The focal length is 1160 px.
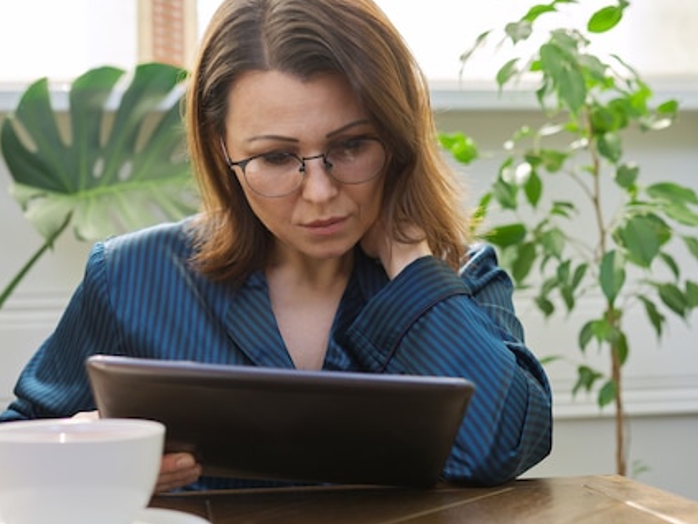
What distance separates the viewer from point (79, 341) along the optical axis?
1409 millimetres

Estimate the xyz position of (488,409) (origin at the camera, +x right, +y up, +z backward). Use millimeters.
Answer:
(145, -154, -1211)

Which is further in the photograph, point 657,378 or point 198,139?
point 657,378

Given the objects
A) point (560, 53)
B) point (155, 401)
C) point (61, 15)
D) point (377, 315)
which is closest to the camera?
point (155, 401)

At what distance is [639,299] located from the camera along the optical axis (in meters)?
2.19

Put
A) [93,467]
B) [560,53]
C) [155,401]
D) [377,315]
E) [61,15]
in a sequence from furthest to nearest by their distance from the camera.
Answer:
[61,15], [560,53], [377,315], [155,401], [93,467]

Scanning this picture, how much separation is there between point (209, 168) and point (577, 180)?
1.10 metres

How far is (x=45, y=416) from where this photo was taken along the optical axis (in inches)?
52.4

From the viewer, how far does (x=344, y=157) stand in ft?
4.34

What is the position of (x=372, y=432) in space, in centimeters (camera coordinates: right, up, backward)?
(2, -13, -87)

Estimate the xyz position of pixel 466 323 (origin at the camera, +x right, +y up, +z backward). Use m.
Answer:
(0.13, -0.07, -1.25)

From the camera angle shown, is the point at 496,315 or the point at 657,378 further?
the point at 657,378

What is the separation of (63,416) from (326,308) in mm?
349

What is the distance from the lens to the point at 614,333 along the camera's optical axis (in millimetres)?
2052

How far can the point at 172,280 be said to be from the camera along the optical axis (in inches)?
56.0

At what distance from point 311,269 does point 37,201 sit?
823 millimetres

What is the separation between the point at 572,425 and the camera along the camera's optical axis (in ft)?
7.87

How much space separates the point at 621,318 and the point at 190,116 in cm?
122

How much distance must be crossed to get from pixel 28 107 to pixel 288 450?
53.6 inches

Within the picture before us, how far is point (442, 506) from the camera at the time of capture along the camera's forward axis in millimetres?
883

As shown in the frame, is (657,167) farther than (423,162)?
Yes

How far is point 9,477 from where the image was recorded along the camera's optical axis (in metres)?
0.61

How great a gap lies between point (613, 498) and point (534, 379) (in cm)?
40
